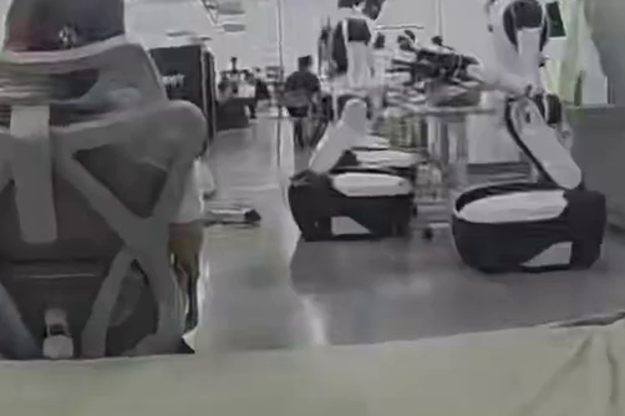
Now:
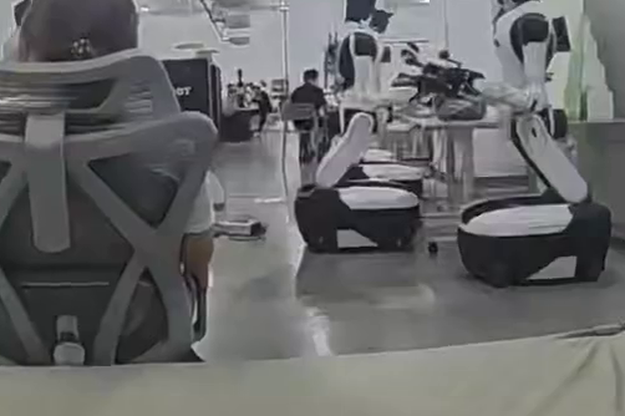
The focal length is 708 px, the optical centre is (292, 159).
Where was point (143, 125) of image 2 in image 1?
[129, 114]
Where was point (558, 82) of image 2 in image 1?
[552, 68]
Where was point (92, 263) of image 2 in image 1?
[81, 254]
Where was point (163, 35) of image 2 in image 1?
[155, 23]
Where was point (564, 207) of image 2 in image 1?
[559, 193]
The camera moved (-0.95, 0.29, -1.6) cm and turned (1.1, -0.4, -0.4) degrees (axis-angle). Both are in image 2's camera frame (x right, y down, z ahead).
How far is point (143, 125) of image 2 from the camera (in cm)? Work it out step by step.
Match in image 1: (129, 114)
Lens distortion: small
Corrected for the turn = (129, 114) rotated by (-1.1, 0.4, 0.4) degrees = (135, 127)
Shift in x = 135 - 143 = -8 px, too small to triangulate
Depth by eye ≈ 105.6 cm
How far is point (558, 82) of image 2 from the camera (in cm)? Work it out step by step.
Match in image 1: (552, 68)
Lens distortion: too large to triangulate
Depth by eye ≈ 339.6 cm
